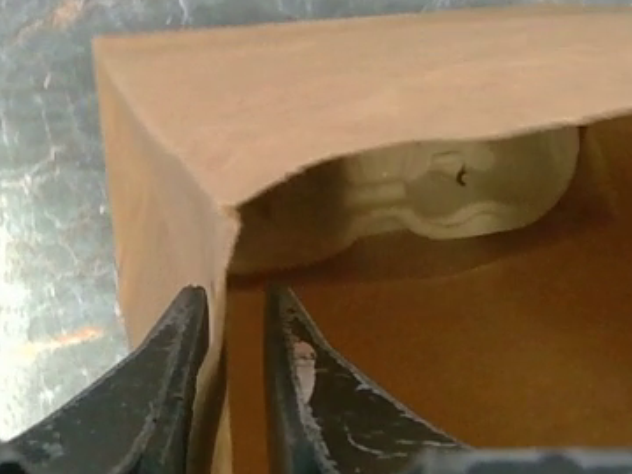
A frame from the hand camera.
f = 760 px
So which is further, the surface at <11, 411> or the surface at <122, 469>?
a. the surface at <122, 469>
b. the surface at <11, 411>
Answer: b
dist the surface at <538, 2> to the surface at <11, 411>?
a. 21 centimetres
b. 37 centimetres
Answer: b
How far off is the surface at <104, 438> from whoever took this picture?
a. 13 centimetres
b. 8 centimetres
c. 22 centimetres
Answer: b
Depth ordering question: the surface at <55, 134> in front of the surface at <318, 466> relative to the camera?
a. No
b. Yes
Answer: a
From where this photo was taken, how far away is the surface at <9, 244>?
a. 11 centimetres
b. 38 centimetres
c. 20 centimetres
Answer: b
